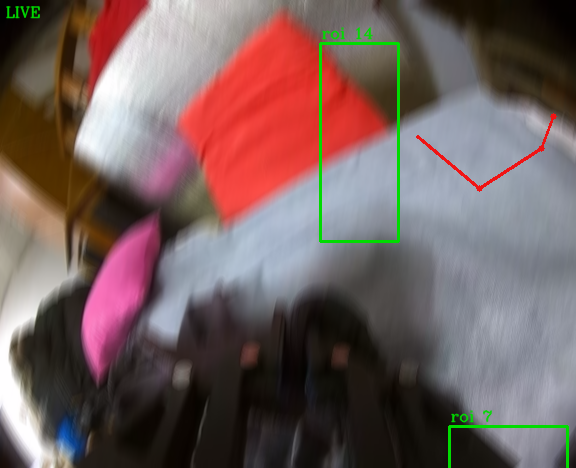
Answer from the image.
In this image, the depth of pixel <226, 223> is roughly 45 centimeters.
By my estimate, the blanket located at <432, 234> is 16 centimeters from the camera.
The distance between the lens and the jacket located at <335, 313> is 12 centimeters.
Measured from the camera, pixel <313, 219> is 27 centimeters away.
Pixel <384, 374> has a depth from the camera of 7 centimeters.
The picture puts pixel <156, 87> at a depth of 37 centimeters.
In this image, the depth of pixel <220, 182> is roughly 44 centimeters.
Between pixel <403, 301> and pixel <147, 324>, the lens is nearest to pixel <403, 301>.
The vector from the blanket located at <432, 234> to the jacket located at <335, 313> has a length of 12 centimeters.
